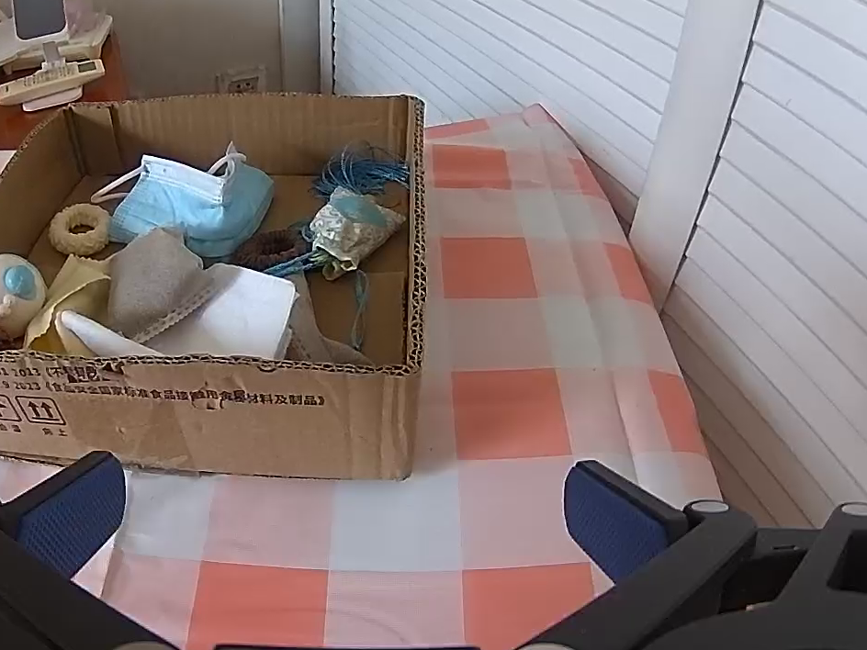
If a robot asked for the item further left, in the camera's view, chose wrongly, which did it take, the blue face mask or the round plush toy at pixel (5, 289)? Answer: the blue face mask
Which direction, right or left, should a viewer glance to move from the blue face mask over to the round plush toy in this picture? Answer: left
